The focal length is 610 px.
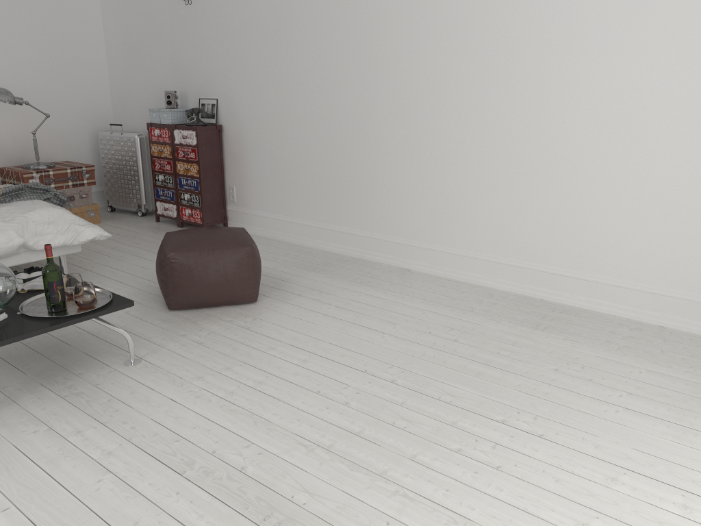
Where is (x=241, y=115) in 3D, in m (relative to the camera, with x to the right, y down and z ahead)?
(-0.93, -1.26, 5.18)

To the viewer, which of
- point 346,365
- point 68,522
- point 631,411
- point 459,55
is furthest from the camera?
point 459,55

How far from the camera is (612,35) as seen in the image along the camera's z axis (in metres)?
3.22

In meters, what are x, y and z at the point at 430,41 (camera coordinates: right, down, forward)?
(0.52, -1.42, 3.90)

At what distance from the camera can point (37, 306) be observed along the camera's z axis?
2777 mm

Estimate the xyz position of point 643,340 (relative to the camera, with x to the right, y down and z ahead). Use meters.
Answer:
(1.54, 0.40, 3.18)

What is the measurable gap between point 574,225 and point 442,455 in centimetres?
192

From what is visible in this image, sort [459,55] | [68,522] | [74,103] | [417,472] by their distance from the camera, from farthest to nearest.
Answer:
1. [74,103]
2. [459,55]
3. [417,472]
4. [68,522]

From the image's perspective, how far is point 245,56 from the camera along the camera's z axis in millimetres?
4993

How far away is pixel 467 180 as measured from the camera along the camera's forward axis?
156 inches

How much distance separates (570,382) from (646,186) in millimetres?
1250

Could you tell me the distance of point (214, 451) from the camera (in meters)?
2.23

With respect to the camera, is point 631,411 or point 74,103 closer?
point 631,411

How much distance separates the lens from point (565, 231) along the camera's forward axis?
3.62 meters

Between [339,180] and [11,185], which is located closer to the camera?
[11,185]

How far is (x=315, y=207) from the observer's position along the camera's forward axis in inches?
192

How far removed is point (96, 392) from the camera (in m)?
2.65

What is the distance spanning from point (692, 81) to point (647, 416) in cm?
171

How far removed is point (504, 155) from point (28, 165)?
416cm

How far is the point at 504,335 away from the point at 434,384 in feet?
2.30

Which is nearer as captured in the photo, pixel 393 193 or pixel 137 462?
pixel 137 462

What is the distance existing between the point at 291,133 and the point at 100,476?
3312 millimetres

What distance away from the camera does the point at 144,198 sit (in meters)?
6.01
